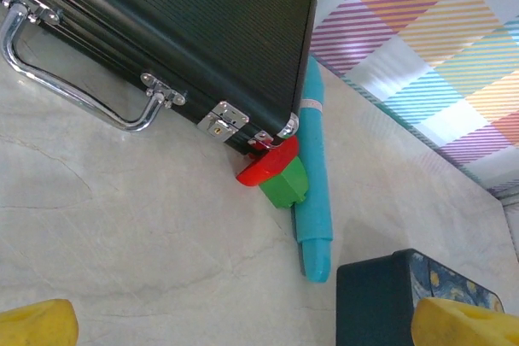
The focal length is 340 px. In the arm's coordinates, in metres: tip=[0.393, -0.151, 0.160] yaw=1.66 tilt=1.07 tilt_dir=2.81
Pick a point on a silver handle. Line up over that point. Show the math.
Silver handle: at (75, 91)
Spot straight below the gripper: (98, 341)
Offset right in the image ≈ -0.048 m
Offset up in the image ≈ 0.152 m
Image right, in the arm's axes = (cos(yaw), sin(yaw)) = (cos(1.66), sin(1.66)) = (-0.089, 0.996)
Image up, in the arm's axes = (-sin(yaw), cos(yaw)) = (-0.996, -0.089)
Move = offset right × image right + offset up × image up = -0.048 × (-0.089, 0.996) + 0.152 × (-0.996, -0.089) = (-0.147, -0.061) m
New position = tip + move = (0.393, -0.151) + (-0.147, -0.061) = (0.246, -0.212) m
Length of the move = √((-0.147)² + (-0.061)²) = 0.159 m
Lined up already (within 0.02 m)? 0.159 ≥ 0.02, so no
